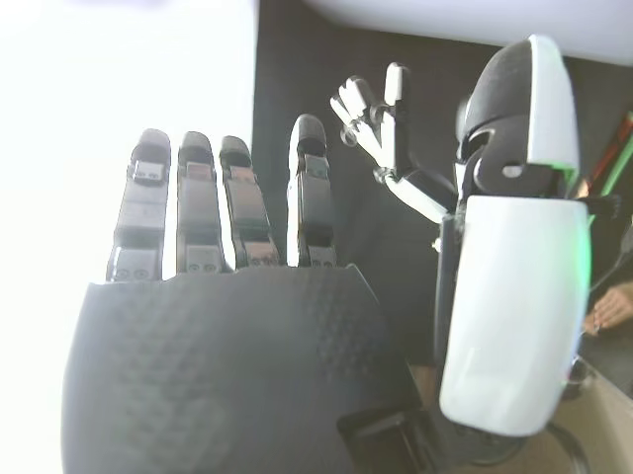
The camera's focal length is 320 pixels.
Verify: pixel (208, 55) has smaller depth from the camera than pixel (263, 15). Yes or no?
yes

Can you tell me which is farther away, pixel (250, 112) or pixel (211, 60)? Answer in a sentence.
Pixel (250, 112) is the farther one.

In three-dimensional space, how far apart are pixel (263, 15) and pixel (208, 55)? Answer in a sentence.
It's about 7.3 inches.

What is the distance between the camera and pixel (224, 108)? Tell me briefly.
Looks like 23.9 inches.

From where this photo was taken, how far away is pixel (242, 22)? Answer in a sentence.
I'd estimate 22.2 inches.

